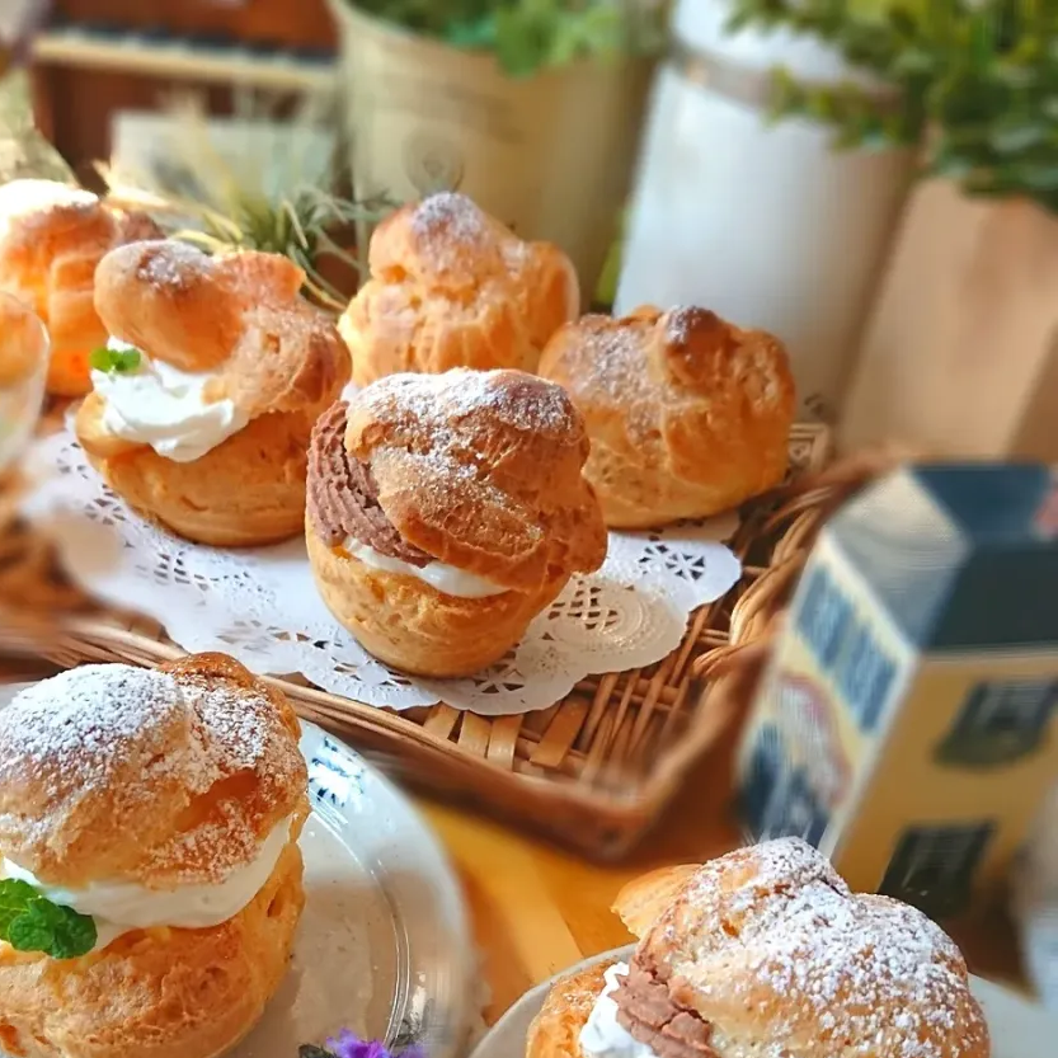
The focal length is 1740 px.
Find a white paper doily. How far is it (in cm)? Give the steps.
Location: (306, 630)
Opposite edges: (22, 508), (677, 635)
Apparent span = sqrt((677 - 22)^2 + (635 - 508)^2) = 667 px
Actual span: about 12.9 cm
Depth = focal length * actual span / apparent span = 1740 * 12.9 / 667 = 33.7 cm
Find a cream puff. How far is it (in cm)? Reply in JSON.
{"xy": [121, 868], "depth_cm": 33.8}
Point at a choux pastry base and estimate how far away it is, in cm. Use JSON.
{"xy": [113, 983], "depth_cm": 35.1}
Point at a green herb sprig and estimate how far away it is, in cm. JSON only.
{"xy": [33, 921], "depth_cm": 34.4}
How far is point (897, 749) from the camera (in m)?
0.30
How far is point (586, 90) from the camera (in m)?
0.34
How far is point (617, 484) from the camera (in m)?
0.44
